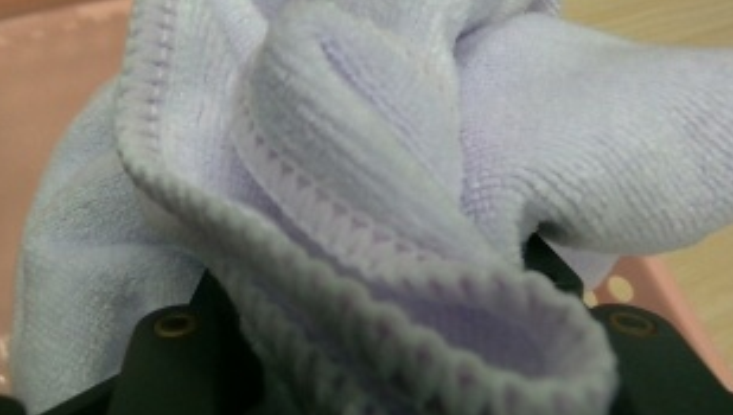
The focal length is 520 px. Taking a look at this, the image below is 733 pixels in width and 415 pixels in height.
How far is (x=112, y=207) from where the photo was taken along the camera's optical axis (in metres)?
0.089

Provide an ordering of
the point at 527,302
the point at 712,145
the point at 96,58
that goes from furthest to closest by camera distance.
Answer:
the point at 96,58
the point at 712,145
the point at 527,302

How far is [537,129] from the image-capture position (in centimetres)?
9.3

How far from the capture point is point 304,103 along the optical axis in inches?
2.88

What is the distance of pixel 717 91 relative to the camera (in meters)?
0.091

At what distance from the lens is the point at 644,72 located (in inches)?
3.80

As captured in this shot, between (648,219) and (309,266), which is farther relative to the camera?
(648,219)

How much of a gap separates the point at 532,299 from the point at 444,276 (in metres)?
0.011

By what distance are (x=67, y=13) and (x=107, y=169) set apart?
0.179 m

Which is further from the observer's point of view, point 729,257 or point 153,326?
point 729,257

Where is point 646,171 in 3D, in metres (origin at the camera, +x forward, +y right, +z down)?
(0.087, 0.045, -0.006)

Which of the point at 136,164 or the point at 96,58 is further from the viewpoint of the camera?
the point at 96,58

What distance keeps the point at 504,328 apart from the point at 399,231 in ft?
0.060

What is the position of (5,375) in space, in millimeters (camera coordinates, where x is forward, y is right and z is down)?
(170, -127, 59)

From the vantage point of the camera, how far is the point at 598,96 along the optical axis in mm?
94

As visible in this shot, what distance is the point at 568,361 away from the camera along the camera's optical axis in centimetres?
6.4

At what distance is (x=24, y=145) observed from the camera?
0.198 metres

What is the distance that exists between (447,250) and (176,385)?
0.127 ft

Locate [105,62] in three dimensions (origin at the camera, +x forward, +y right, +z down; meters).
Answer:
(0.219, -0.116, -0.064)

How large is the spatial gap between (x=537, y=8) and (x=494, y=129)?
0.039 metres

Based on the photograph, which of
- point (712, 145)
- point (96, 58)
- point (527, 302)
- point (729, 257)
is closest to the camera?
point (527, 302)

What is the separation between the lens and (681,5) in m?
0.348
